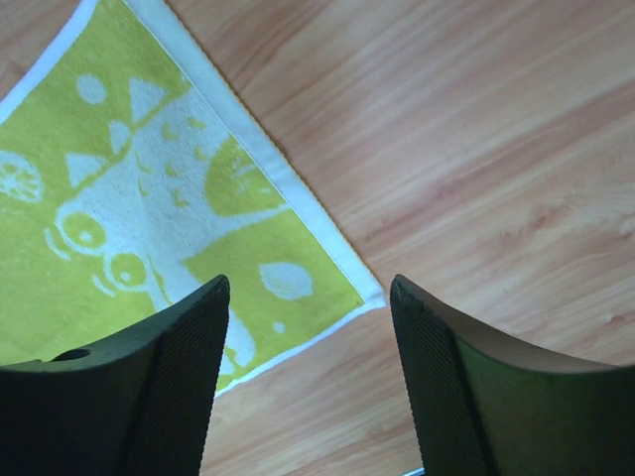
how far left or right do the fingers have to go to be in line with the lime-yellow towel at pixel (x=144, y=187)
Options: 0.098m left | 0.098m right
0.098m left
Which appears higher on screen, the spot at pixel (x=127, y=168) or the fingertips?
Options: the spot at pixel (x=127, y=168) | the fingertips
the spot at pixel (x=127, y=168)
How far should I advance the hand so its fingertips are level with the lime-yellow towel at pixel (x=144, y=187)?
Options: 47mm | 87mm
87mm
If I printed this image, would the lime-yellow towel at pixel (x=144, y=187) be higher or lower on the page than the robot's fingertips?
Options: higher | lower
higher
